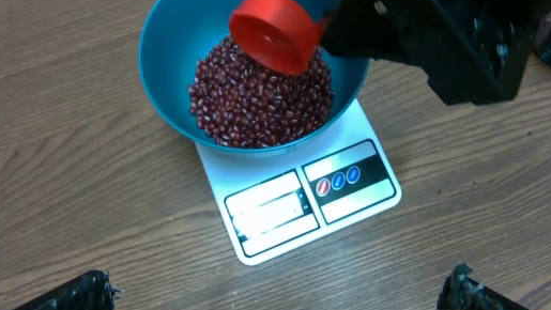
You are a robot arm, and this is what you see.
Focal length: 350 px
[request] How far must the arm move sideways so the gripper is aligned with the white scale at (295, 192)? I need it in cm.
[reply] right by 1.3 cm
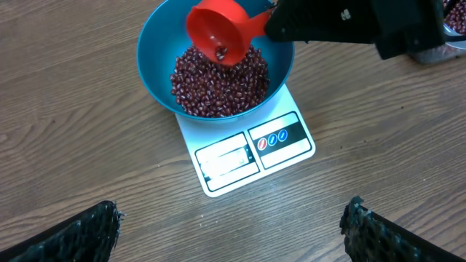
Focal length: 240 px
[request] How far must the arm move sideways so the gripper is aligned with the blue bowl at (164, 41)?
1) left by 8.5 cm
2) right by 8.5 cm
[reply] 1)
